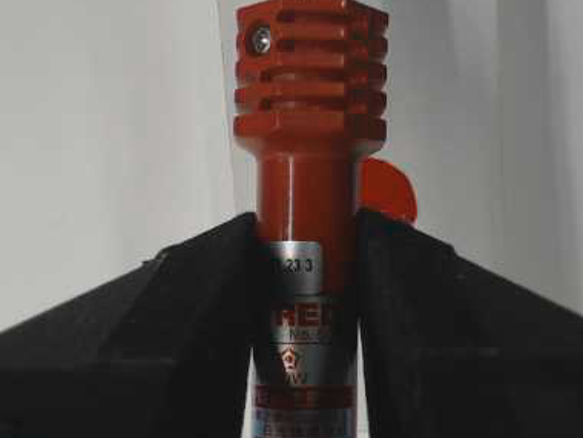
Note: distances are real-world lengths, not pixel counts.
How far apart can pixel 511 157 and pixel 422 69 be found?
0.117 feet

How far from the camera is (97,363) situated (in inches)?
3.41

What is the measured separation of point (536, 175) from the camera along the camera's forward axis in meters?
0.227

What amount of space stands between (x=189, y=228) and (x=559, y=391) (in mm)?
156

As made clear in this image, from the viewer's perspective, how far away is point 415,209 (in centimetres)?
20.7

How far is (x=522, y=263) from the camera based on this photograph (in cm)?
23.0

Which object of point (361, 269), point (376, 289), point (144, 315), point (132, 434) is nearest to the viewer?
point (132, 434)

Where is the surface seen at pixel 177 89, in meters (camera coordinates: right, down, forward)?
(-0.026, -0.029, 0.225)

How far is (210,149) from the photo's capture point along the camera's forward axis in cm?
22.6

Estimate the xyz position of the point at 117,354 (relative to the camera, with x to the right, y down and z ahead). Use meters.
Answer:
(-0.016, 0.012, 0.090)

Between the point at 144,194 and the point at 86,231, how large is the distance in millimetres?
16

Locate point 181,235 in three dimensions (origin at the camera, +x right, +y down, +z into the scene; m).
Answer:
(-0.025, 0.004, 0.230)

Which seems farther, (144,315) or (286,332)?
(286,332)

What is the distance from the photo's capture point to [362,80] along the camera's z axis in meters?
0.154

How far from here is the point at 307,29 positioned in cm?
14.9

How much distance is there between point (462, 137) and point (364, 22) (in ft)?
0.199

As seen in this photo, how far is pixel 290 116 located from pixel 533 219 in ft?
0.322

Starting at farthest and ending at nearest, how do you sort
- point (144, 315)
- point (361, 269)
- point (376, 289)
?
point (361, 269) → point (376, 289) → point (144, 315)

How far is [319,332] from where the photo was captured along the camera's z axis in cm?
15.0

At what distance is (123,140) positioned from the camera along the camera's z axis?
0.227 metres

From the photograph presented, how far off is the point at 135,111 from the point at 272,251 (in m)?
0.085

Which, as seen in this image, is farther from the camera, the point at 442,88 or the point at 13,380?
the point at 442,88
